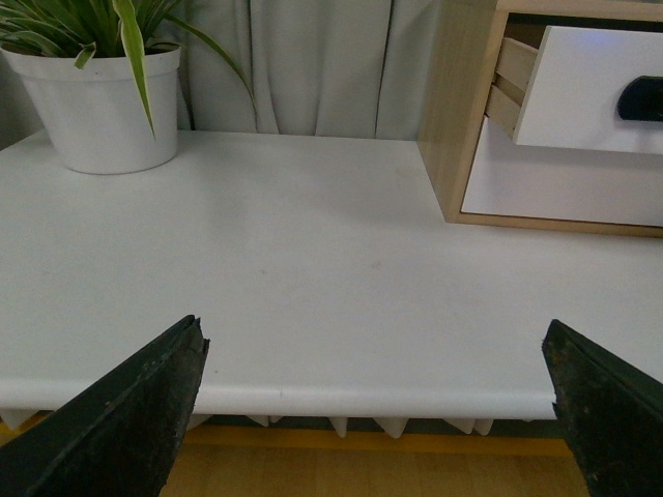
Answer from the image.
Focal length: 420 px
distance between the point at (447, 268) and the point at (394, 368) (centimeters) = 13.4
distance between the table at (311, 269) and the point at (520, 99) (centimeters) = 21.8
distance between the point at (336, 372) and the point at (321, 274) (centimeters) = 10.7
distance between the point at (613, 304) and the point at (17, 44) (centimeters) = 61.2
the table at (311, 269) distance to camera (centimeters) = 36.6
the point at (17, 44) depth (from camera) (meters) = 0.410
